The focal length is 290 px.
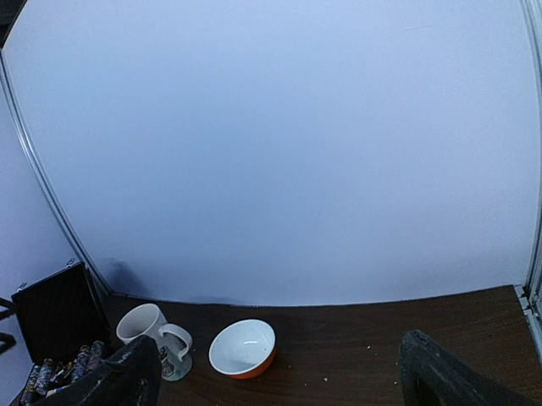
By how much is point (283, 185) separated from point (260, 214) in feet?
0.238

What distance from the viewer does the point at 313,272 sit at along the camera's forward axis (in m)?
0.512

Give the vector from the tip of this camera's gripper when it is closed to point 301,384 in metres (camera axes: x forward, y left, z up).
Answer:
(0.290, -0.040, -0.229)

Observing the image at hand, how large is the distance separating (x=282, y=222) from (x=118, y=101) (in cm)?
40.7

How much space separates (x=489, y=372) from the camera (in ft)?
0.879

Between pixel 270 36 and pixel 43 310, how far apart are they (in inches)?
33.36

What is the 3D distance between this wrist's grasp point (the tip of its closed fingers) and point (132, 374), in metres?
0.051

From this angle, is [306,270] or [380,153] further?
[306,270]

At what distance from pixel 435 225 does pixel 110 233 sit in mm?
764

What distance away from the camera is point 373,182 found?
404 mm

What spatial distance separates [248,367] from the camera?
17.04 inches

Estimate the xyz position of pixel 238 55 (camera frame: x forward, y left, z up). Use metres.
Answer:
(0.389, 0.054, 0.216)

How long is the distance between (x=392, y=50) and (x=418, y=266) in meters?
0.340

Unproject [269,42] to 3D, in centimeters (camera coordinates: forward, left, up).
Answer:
(36.6, 0.7, 22.4)

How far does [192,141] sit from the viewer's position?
1.578 ft

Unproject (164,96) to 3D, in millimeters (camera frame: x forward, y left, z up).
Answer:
(462, 195, 184)

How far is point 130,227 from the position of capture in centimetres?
65.1

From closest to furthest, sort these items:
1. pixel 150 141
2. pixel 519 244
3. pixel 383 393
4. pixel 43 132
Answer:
1. pixel 383 393
2. pixel 519 244
3. pixel 150 141
4. pixel 43 132

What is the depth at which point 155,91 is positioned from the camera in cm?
46.4

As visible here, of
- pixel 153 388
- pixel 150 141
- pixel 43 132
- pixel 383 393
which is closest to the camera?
pixel 153 388

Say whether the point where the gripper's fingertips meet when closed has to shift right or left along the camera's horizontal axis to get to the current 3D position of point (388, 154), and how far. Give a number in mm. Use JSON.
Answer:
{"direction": "right", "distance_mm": 157}

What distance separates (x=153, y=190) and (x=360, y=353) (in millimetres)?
499

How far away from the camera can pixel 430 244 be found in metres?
0.411

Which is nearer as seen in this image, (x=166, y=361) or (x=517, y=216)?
(x=517, y=216)

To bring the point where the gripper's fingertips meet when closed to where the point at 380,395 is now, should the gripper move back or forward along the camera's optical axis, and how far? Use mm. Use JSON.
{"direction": "forward", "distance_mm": 225}

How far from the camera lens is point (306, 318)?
0.513 meters
